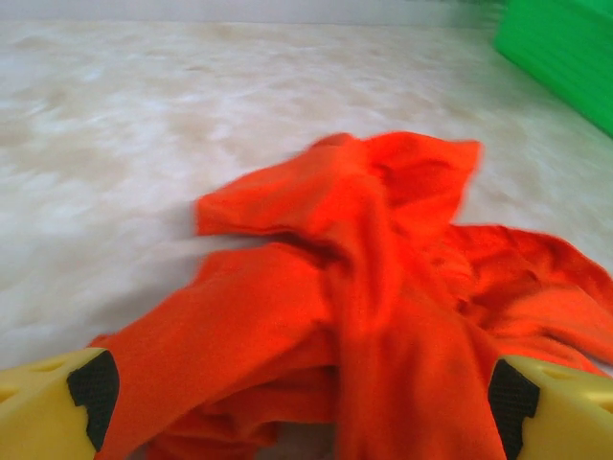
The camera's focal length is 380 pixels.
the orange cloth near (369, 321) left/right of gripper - Right.
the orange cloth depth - 14.0 cm.
